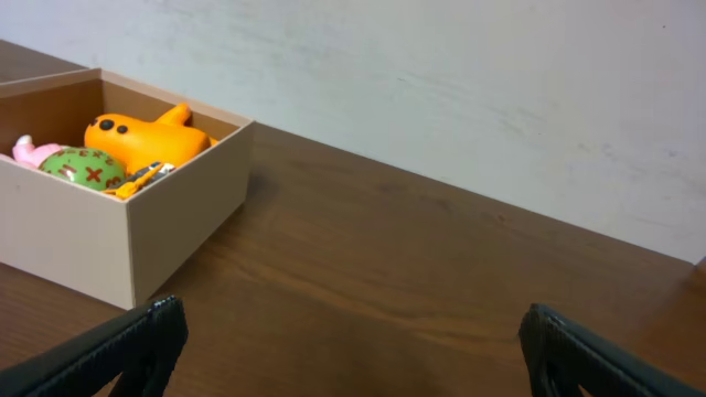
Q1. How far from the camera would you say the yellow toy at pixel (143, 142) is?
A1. 335 mm

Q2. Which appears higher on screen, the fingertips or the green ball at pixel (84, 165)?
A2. The green ball at pixel (84, 165)

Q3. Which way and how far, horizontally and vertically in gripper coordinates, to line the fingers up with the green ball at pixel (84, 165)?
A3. 207 mm left, 21 mm down

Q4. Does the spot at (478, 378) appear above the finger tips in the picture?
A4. No

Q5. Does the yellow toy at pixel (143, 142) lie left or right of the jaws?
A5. Left

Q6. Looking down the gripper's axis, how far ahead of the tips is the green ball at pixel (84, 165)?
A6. 186 mm

